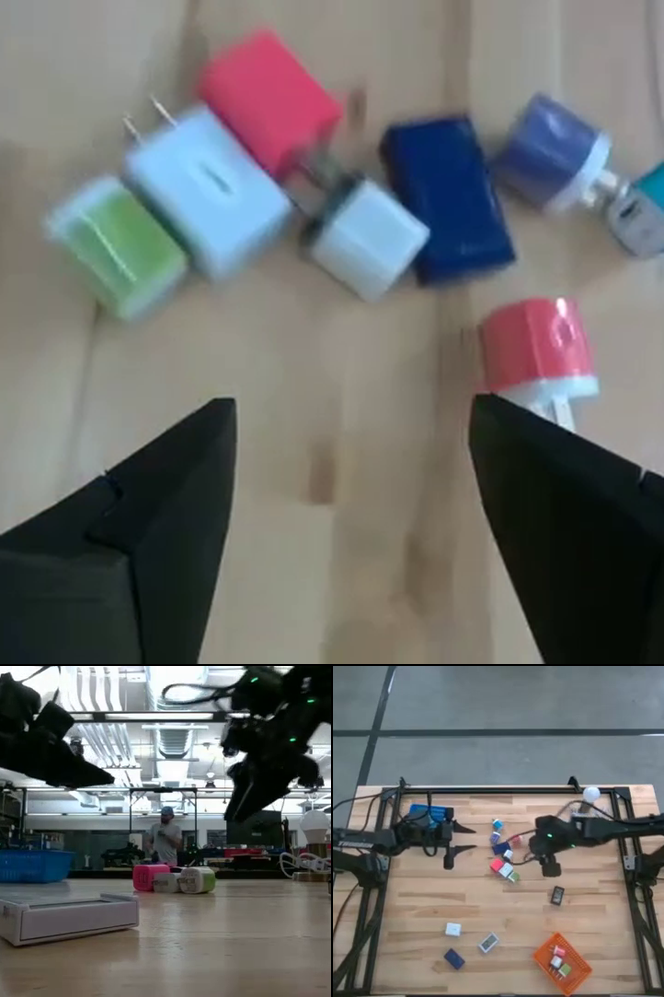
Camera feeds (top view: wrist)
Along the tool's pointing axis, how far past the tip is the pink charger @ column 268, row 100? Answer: 4.6 in or so.
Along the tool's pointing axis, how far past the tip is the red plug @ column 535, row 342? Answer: 3.5 in or so.
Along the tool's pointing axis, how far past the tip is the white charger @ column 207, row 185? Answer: 4.1 in or so.
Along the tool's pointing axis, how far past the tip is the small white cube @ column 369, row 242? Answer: 3.8 in or so.
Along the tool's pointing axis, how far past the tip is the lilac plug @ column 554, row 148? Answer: 5.2 in or so.
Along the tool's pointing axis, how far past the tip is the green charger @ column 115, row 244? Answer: 3.2 in or so.
